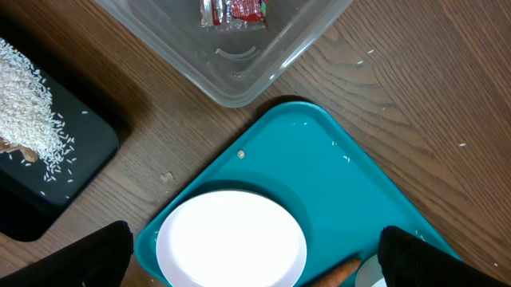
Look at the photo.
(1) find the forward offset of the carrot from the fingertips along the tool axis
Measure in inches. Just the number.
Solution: 6.5
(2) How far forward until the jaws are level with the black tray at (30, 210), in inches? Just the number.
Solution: 6.9
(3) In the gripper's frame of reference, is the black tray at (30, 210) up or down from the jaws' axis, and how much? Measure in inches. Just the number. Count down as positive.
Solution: +5.5
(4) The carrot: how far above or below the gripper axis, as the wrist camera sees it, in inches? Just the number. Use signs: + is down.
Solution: +8.7
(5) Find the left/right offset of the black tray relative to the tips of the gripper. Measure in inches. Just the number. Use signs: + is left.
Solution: +10.9
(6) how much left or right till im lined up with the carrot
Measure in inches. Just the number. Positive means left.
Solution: -4.9
